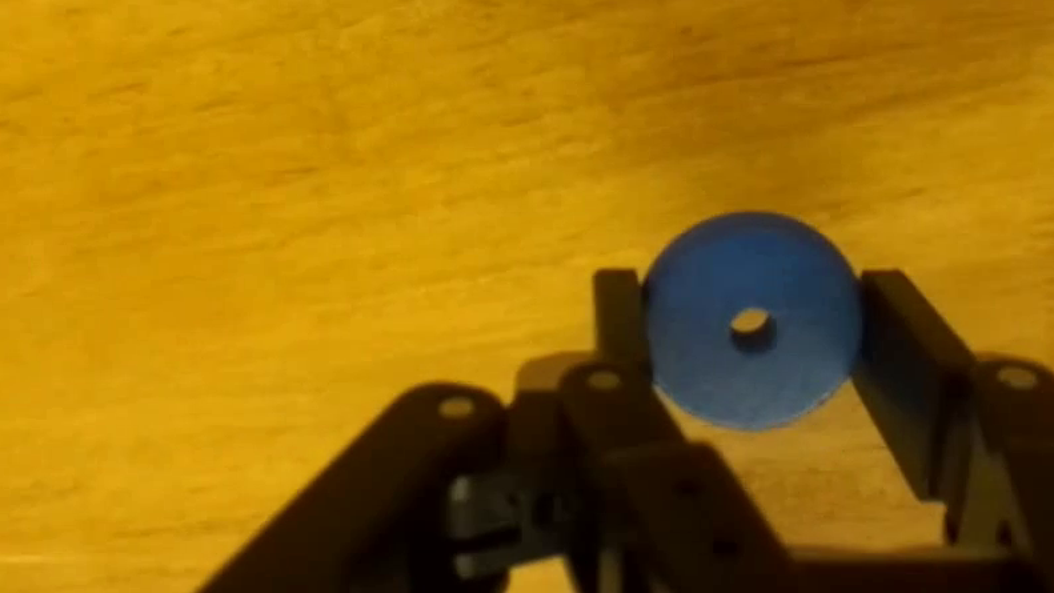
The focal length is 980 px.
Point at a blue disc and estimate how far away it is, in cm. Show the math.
Position in the image: (748, 371)
Endpoints: (753, 213), (753, 429)
Size in pixels = 429 − 213 = 216 px
Real size ≈ 3.6 cm
Depth = focal length × real size ÷ size in pixels = 980 × 3.6 ÷ 216 = 16.3 cm
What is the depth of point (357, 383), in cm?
21.6
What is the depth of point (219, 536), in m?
0.233
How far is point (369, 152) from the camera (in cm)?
20.0
